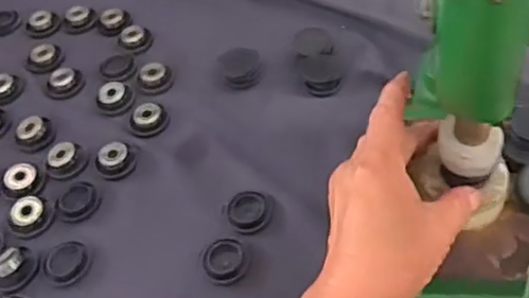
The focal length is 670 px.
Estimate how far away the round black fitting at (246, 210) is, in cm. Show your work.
Edges: (226, 212), (272, 212)
Physical size: about 3.4 cm
Size in pixels = 272 - 226 = 46 px
Distance = focal length * physical size / size in pixels = 670 * 3.4 / 46 = 49.5 cm
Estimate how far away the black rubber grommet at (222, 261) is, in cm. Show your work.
Edges: (201, 261), (249, 261)
Physical size: about 3.3 cm
Size in pixels = 249 - 201 = 48 px
Distance = focal length * physical size / size in pixels = 670 * 3.3 / 48 = 46.1 cm
